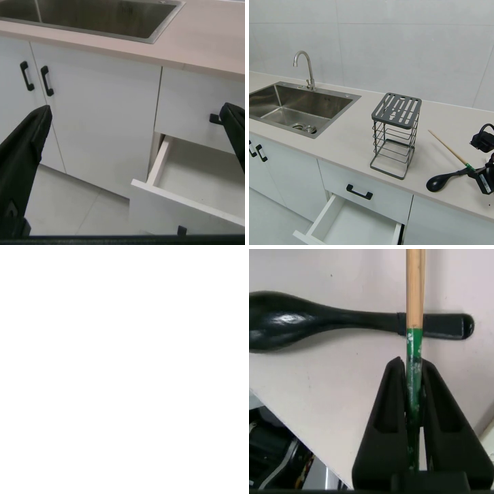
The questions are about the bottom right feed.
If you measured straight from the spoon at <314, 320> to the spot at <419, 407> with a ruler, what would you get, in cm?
Approximately 8.0 centimetres.
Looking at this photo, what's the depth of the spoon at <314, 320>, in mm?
About 136 millimetres.
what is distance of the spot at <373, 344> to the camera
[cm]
It's 14.5 centimetres away.
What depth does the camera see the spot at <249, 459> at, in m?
I'd estimate 0.725 metres.
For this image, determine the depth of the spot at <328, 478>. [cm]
Maybe 70.8 centimetres.
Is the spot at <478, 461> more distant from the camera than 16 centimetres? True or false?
False
